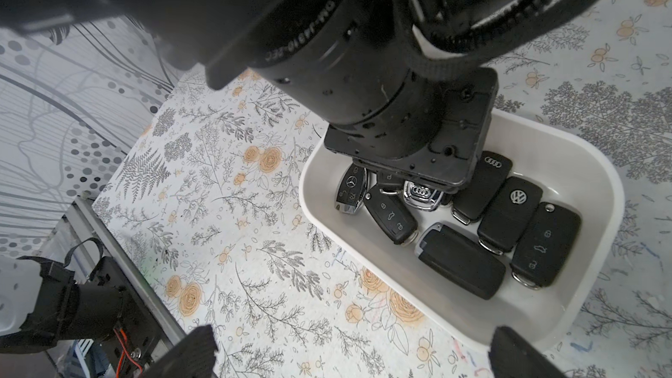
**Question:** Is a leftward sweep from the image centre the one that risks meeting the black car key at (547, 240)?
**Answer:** no

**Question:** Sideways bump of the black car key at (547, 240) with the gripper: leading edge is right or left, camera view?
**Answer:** right

